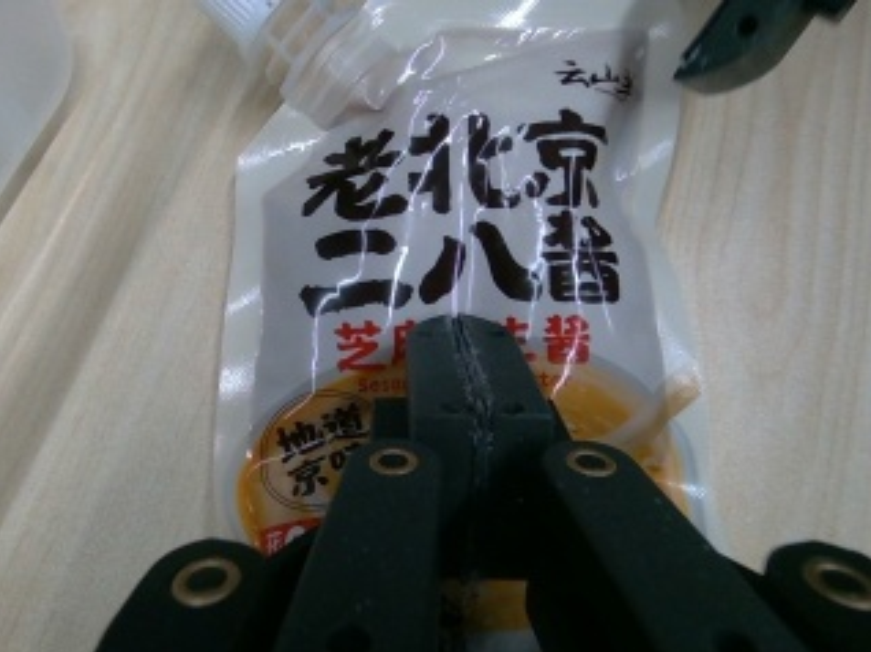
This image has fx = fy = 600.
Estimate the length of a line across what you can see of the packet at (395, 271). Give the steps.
Physical span ≈ 9.2 cm
Endpoints: (230, 280), (663, 259)
Span in the image = √((663 - 230)² + (280 - 259)²) = 434 px
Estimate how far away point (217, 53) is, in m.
0.141
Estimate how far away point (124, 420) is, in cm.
11.1
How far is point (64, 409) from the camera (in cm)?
11.1
